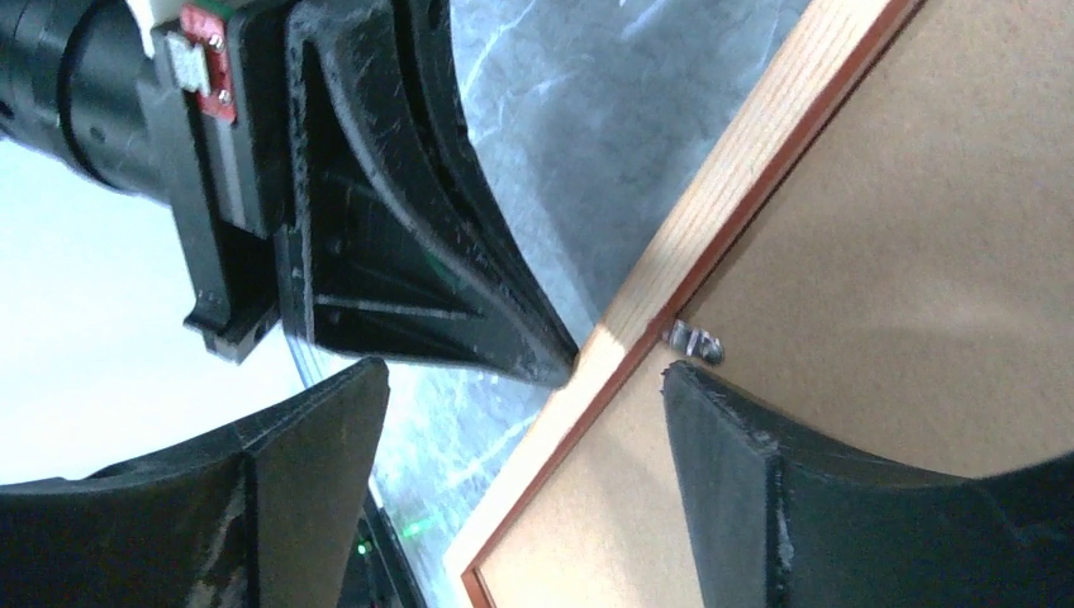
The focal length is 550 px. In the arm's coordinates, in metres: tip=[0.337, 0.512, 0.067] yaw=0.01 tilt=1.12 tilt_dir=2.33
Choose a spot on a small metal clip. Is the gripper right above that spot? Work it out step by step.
Small metal clip: at (692, 341)
Where the gripper would land: (605, 355)
Offset right in the image ≈ 0.025 m
Offset up in the image ≈ 0.008 m
Image right, in the arm's axes = (cos(yaw), sin(yaw)) = (cos(0.01), sin(0.01)) = (1.000, 0.010)
Image up, in the arm's axes = (-sin(yaw), cos(yaw)) = (-0.010, 1.000)
Move = offset right * image right + offset up * image up = 0.025 * (1.000, 0.010) + 0.008 * (-0.010, 1.000) = (0.025, 0.008) m
New position = tip + move = (0.337, 0.512) + (0.025, 0.008) = (0.362, 0.520) m
Length of the move = sqrt(0.025^2 + 0.008^2) = 0.026 m
Lined up (within 0.02 m)? 0.026 >= 0.02, so no
